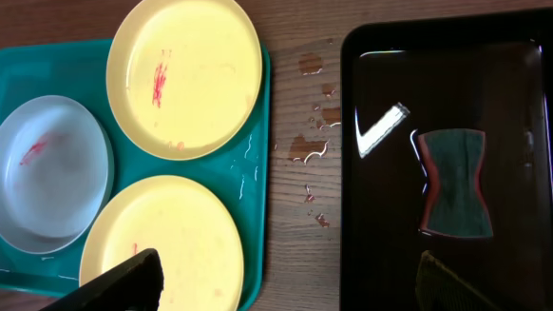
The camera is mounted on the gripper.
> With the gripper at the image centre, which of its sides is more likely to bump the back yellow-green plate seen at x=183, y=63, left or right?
left
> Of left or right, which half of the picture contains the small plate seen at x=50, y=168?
left
